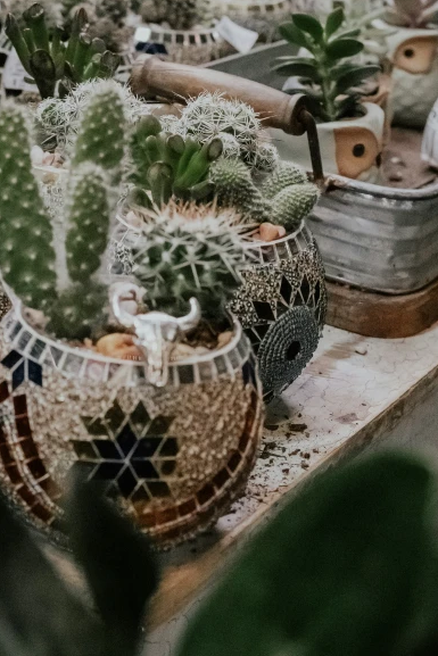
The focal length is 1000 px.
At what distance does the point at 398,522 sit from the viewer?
0.77 feet

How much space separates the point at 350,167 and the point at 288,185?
1.08 ft

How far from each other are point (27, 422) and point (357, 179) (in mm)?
653

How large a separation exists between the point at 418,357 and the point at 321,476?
2.74ft

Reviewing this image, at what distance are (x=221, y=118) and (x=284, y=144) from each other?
1.08 feet

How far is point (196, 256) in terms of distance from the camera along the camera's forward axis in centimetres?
65

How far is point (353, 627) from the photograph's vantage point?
9.2 inches

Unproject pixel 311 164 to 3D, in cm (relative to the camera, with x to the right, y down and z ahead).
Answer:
(11, -19, 114)

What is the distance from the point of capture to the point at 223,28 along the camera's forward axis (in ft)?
4.65

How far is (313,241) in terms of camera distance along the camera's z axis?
35.0 inches

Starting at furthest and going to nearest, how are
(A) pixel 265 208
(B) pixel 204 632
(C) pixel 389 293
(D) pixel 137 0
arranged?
(D) pixel 137 0
(C) pixel 389 293
(A) pixel 265 208
(B) pixel 204 632

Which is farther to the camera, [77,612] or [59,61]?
[59,61]

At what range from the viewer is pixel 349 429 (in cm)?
92

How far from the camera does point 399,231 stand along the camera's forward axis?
1065 mm

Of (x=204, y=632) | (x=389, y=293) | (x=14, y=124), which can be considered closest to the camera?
(x=204, y=632)

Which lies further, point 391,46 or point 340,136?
point 391,46

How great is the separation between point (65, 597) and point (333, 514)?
89mm

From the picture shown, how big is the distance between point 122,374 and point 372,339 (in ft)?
1.77

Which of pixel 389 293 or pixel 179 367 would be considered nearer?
pixel 179 367

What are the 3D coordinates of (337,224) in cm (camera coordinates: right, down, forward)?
(13, -11, 109)

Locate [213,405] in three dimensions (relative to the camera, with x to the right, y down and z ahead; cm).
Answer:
(0, 5, 65)

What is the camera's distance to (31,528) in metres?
0.70

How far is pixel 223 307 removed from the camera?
0.69m
